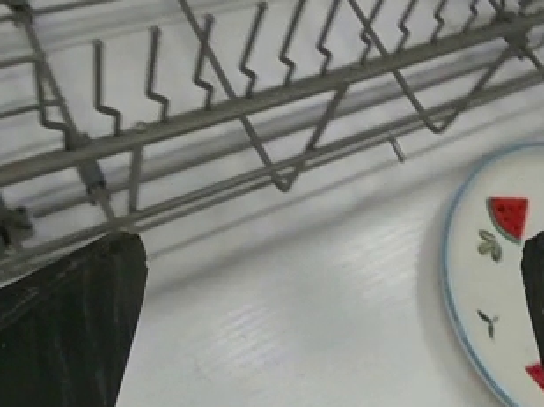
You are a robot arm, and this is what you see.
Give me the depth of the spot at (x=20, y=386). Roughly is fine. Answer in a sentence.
The spot at (x=20, y=386) appears at a camera distance of 10 centimetres.
